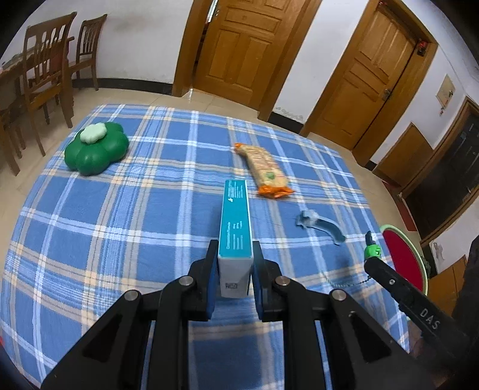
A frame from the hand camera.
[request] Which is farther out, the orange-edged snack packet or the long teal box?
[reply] The orange-edged snack packet.
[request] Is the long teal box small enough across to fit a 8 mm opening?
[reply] No.
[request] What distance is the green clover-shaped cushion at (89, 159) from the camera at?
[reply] 158 mm.
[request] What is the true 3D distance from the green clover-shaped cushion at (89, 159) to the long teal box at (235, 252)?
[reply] 196 mm.
